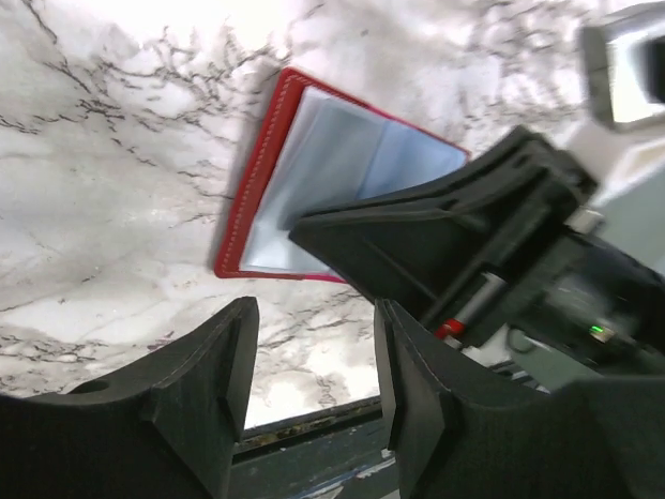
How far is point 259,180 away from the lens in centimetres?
20.3

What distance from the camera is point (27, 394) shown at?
18.1cm

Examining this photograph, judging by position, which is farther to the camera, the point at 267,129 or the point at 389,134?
the point at 389,134

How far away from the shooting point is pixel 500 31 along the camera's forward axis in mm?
264

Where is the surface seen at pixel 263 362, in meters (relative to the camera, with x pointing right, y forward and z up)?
(-0.043, 0.261, -0.070)

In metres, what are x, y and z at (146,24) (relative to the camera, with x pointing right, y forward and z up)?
(-0.067, 0.152, 0.082)

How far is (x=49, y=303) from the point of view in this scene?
0.561 feet

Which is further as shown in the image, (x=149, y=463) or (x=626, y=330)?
(x=626, y=330)

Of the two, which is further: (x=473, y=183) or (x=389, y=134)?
(x=389, y=134)

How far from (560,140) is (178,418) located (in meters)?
0.396

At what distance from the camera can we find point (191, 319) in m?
0.216

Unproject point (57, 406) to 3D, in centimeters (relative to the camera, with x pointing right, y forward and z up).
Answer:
(-2.8, 4.2, -1.6)

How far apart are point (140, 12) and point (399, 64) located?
0.132 metres

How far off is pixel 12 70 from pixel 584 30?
0.709ft

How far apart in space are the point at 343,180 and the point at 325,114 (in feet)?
0.129

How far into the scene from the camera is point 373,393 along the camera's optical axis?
1.168 ft

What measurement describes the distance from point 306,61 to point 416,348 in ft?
0.497

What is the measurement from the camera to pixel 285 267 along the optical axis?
0.775 feet

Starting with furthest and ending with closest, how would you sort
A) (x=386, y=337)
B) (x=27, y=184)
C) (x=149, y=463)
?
(x=27, y=184) > (x=386, y=337) > (x=149, y=463)

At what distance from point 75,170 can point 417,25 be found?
181mm

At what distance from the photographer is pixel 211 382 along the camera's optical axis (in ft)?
0.283

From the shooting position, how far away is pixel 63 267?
0.169m

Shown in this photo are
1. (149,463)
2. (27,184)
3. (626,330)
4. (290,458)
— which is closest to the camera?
(149,463)
